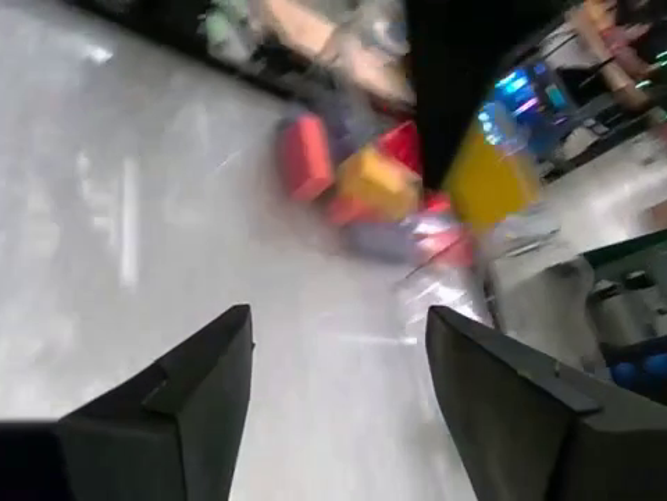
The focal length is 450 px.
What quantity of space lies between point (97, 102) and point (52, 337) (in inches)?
6.71

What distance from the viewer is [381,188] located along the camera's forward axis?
0.382 meters

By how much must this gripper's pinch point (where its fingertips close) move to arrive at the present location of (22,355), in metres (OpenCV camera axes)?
(-0.152, 0.032, 0.095)

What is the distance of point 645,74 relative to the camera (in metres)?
2.872

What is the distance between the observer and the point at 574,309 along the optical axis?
3.063 m

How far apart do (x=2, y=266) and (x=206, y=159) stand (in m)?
0.167

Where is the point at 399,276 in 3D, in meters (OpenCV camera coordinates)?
(0.062, 0.025, 0.439)

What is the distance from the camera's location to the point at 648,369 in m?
2.507

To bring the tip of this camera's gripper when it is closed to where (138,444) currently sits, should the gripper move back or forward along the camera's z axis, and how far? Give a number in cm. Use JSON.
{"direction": "back", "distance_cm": 6.5}

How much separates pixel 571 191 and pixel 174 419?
4.430m

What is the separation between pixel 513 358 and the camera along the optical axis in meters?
0.078

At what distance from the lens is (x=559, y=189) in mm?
3947

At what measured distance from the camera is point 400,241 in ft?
1.437

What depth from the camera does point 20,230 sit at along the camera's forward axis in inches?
9.00

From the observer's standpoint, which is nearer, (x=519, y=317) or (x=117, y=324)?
(x=117, y=324)

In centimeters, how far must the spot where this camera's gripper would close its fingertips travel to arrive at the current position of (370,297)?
29.1

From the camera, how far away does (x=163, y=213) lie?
0.968 ft

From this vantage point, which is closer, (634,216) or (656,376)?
(656,376)

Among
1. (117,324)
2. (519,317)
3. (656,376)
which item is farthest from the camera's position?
(656,376)

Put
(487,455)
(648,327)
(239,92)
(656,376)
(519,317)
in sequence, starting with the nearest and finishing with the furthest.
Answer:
1. (487,455)
2. (239,92)
3. (519,317)
4. (656,376)
5. (648,327)

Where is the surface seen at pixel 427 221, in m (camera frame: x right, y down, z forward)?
(0.093, -0.028, 0.462)

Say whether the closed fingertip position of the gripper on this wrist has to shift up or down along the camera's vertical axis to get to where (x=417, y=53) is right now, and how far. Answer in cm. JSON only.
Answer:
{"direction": "up", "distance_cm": 9.1}

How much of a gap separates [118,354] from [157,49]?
259mm

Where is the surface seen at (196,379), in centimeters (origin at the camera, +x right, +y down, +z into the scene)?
(-2.1, 1.9, 6.6)

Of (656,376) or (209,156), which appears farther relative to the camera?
(656,376)

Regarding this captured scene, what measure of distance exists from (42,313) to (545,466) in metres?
0.236

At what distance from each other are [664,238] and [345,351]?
307.7 centimetres
